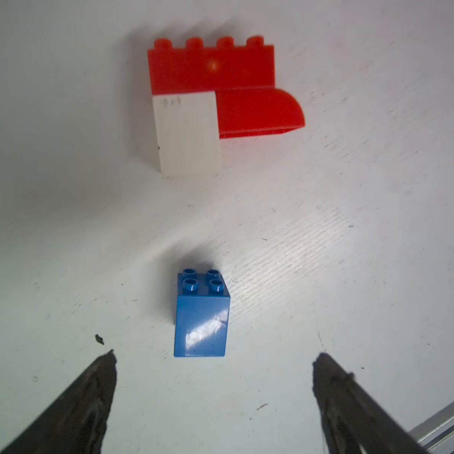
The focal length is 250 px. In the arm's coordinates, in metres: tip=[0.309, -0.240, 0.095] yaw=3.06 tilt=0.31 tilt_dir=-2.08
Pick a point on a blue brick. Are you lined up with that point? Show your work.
Blue brick: at (201, 314)
Going straight down, the gripper lands at: (203, 299)
Offset right in the image ≈ -0.001 m
Offset up in the image ≈ -0.009 m
Image right, in the arm's axes = (cos(yaw), sin(yaw)) = (cos(3.06), sin(3.06)) = (-0.997, 0.082)
Image up, in the arm's axes = (-sin(yaw), cos(yaw)) = (-0.082, -0.997)
Move = offset right × image right + offset up × image up = -0.001 × (-0.997, 0.082) + (-0.009) × (-0.082, -0.997) = (0.002, 0.009) m
New position = tip + move = (0.309, -0.240) + (0.002, 0.009) = (0.311, -0.231) m
Distance to move = √(0.002² + 0.009²) = 0.009 m
Lined up (within 0.02 m)? 0.009 < 0.02, so yes
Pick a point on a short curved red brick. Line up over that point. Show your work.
Short curved red brick: at (258, 114)
Going straight down, the gripper lands at: (203, 299)
Offset right in the image ≈ 0.031 m
Offset up in the image ≈ 0.095 m
Image right, in the arm's axes = (cos(yaw), sin(yaw)) = (cos(3.06), sin(3.06)) = (-0.997, 0.082)
Image up, in the arm's axes = (-sin(yaw), cos(yaw)) = (-0.082, -0.997)
Move = offset right × image right + offset up × image up = 0.031 × (-0.997, 0.082) + 0.095 × (-0.082, -0.997) = (-0.039, -0.092) m
New position = tip + move = (0.309, -0.240) + (-0.039, -0.092) = (0.270, -0.332) m
Distance to move = √((-0.039)² + (-0.092)²) = 0.100 m
Already lined up (within 0.02 m)? 0.100 ≥ 0.02, so no
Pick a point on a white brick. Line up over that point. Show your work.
White brick: at (186, 135)
Going straight down, the gripper lands at: (203, 299)
Offset right in the image ≈ -0.007 m
Offset up in the image ≈ 0.085 m
Image right, in the arm's axes = (cos(yaw), sin(yaw)) = (cos(3.06), sin(3.06)) = (-0.997, 0.082)
Image up, in the arm's axes = (-sin(yaw), cos(yaw)) = (-0.082, -0.997)
Move = offset right × image right + offset up × image up = -0.007 × (-0.997, 0.082) + 0.085 × (-0.082, -0.997) = (0.000, -0.085) m
New position = tip + move = (0.309, -0.240) + (0.000, -0.085) = (0.309, -0.325) m
Distance to move = √(0.000² + (-0.085)²) = 0.085 m
Already lined up (within 0.02 m)? 0.085 ≥ 0.02, so no
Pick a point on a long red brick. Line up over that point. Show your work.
Long red brick: at (210, 69)
Going straight down, the gripper lands at: (203, 299)
Offset right in the image ≈ 0.006 m
Offset up in the image ≈ 0.115 m
Image right, in the arm's axes = (cos(yaw), sin(yaw)) = (cos(3.06), sin(3.06)) = (-0.997, 0.082)
Image up, in the arm's axes = (-sin(yaw), cos(yaw)) = (-0.082, -0.997)
Move = offset right × image right + offset up × image up = 0.006 × (-0.997, 0.082) + 0.115 × (-0.082, -0.997) = (-0.015, -0.114) m
New position = tip + move = (0.309, -0.240) + (-0.015, -0.114) = (0.294, -0.354) m
Distance to move = √((-0.015)² + (-0.114)²) = 0.115 m
Already lined up (within 0.02 m)? 0.115 ≥ 0.02, so no
